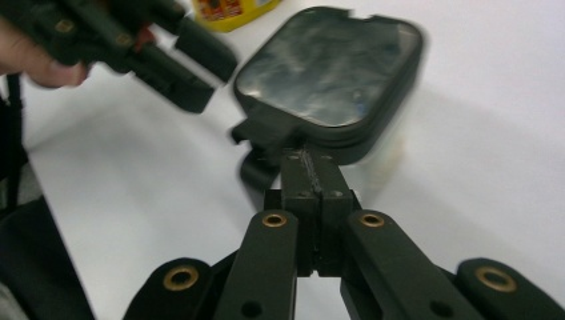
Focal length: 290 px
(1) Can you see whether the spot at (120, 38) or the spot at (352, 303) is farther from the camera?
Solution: the spot at (120, 38)
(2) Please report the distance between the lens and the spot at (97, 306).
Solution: 19.2 cm
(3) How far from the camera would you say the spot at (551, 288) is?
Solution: 13.6 cm
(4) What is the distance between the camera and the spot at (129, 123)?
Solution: 28.4 cm
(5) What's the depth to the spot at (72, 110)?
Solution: 32.4 cm
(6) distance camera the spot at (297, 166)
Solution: 9.6 cm
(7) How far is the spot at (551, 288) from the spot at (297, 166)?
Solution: 14.1 cm
